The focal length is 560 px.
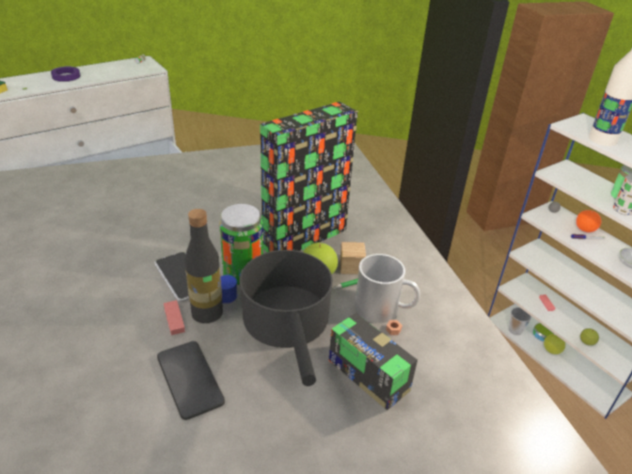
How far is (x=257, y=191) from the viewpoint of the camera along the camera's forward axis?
1.435 m

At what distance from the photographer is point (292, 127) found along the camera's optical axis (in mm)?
1062

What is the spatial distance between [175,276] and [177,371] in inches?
9.85

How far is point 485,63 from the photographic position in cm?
189.1

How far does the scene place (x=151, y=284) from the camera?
1.141m

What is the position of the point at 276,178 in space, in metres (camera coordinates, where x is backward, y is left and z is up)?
(-1.092, 0.078, 0.114)

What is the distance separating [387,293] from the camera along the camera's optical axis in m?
1.036

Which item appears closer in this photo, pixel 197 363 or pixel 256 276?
pixel 197 363

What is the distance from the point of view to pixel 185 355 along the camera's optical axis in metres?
0.988

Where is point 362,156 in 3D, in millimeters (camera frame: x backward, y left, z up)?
(-1608, -134, 231)

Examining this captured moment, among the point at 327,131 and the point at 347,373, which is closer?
the point at 347,373

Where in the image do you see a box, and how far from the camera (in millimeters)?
[371,360], 900 millimeters

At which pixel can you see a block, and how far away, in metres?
(174, 317), 1.053 metres

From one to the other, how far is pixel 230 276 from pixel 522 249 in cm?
147.3

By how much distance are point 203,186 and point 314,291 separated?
486 mm

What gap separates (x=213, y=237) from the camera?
1.274 m

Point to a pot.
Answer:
[287, 292]

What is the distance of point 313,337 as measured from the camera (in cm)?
103.2

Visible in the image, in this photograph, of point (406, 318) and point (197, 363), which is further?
point (406, 318)

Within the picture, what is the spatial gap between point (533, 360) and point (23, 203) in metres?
1.901

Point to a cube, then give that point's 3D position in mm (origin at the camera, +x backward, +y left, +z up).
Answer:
(351, 257), at (-1163, -73, -42)
